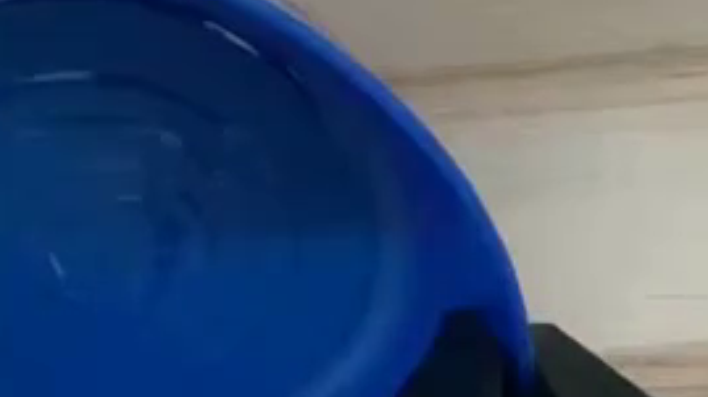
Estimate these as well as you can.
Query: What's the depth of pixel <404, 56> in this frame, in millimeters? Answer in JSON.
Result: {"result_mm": 122}
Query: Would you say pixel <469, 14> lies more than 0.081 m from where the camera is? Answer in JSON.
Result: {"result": true}
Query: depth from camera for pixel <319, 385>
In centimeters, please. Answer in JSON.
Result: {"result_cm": 13.9}
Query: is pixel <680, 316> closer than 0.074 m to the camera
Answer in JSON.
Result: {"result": false}
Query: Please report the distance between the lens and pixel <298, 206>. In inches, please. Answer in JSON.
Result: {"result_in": 5.0}
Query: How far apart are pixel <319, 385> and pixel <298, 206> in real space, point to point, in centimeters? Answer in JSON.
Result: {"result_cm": 3.2}
